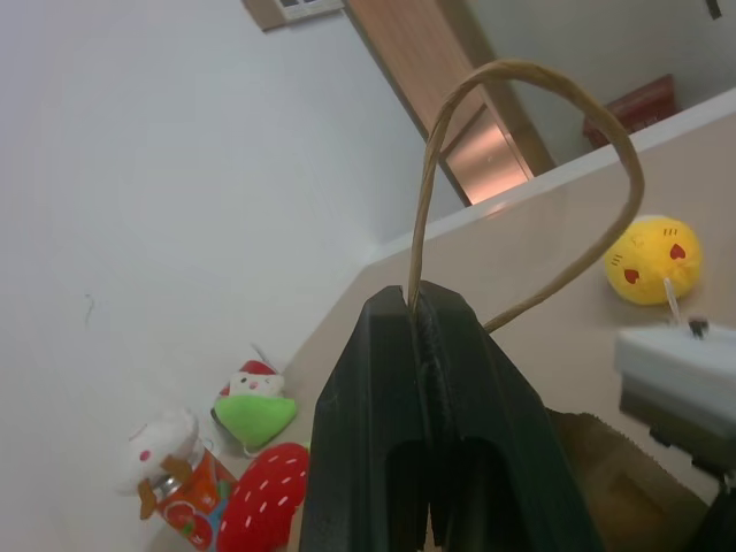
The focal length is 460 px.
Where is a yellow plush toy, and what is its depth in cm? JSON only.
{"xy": [658, 247], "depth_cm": 31.6}
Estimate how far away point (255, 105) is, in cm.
84.7
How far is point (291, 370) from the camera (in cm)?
70.3
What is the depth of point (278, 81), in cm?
89.5
